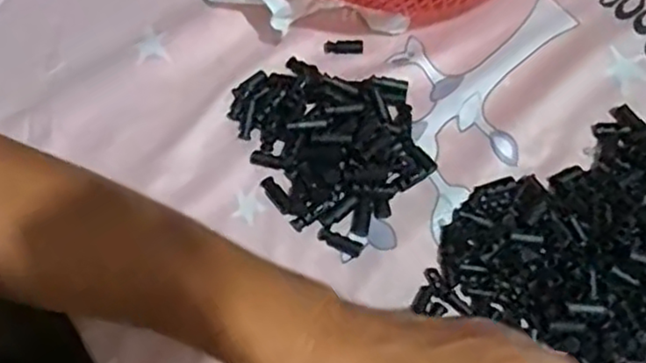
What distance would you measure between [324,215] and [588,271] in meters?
0.146

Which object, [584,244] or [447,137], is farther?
[447,137]

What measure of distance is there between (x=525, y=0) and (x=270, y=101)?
0.200 m

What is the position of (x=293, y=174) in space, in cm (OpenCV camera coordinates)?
(-1.8, -0.5, 39.9)

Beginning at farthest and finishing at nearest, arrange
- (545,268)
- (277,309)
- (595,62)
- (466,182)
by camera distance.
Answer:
(595,62), (466,182), (545,268), (277,309)

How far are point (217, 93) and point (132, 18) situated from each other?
9.2cm

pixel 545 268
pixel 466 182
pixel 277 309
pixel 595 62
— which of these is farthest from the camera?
pixel 595 62

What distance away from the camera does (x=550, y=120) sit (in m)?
0.416

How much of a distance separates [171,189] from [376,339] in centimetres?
18.5

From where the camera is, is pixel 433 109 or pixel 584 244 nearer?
pixel 584 244

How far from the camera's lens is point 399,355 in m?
0.262

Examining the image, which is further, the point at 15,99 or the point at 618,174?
the point at 15,99

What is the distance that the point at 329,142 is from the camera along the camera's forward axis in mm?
389

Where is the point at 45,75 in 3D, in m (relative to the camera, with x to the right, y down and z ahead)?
(-0.188, -0.072, 0.440)

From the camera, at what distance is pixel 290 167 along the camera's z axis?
1.310 ft

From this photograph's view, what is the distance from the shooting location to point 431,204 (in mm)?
390

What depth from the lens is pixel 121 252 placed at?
29.0 cm

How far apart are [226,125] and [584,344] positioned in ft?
0.794

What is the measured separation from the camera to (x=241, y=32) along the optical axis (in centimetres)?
45.0

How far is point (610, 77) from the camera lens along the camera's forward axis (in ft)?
1.413

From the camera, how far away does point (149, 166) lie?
0.408 metres

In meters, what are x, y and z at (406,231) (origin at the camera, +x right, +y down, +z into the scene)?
(0.048, 0.029, 0.382)

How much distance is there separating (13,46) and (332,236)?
0.267 metres
